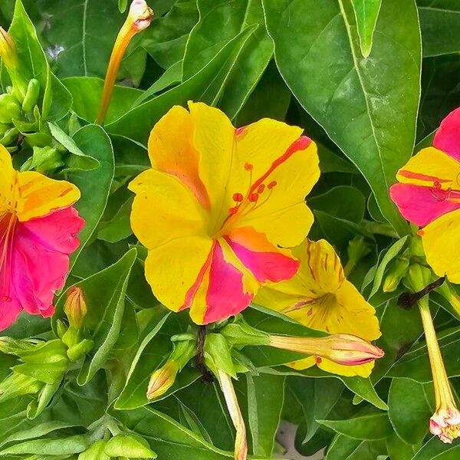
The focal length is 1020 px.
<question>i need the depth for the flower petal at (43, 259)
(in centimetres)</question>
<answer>Looks like 16.7cm.</answer>
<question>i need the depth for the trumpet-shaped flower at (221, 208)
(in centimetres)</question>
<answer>Looks like 18.3cm.</answer>
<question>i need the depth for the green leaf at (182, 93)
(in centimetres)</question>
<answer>Looks like 17.8cm.</answer>
